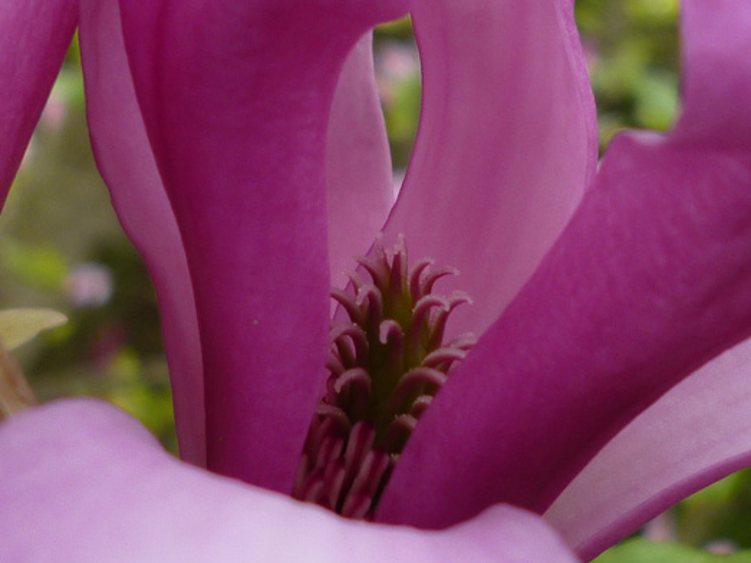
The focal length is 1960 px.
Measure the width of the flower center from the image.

Probably around 0.3 inches.

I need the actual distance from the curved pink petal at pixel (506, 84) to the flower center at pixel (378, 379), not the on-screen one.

I'd say 1.0 inches.

